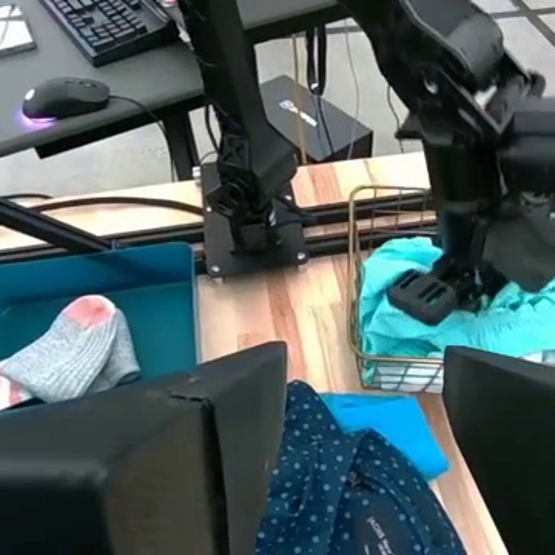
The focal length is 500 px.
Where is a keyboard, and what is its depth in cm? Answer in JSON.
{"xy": [113, 28], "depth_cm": 85.2}
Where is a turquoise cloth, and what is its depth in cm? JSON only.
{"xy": [528, 324], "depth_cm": 44.9}
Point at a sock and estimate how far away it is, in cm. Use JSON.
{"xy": [59, 363], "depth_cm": 49.7}
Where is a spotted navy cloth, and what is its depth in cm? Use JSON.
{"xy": [353, 501], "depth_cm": 39.8}
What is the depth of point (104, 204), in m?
0.717
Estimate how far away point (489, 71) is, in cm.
33.9
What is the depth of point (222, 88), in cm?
47.1
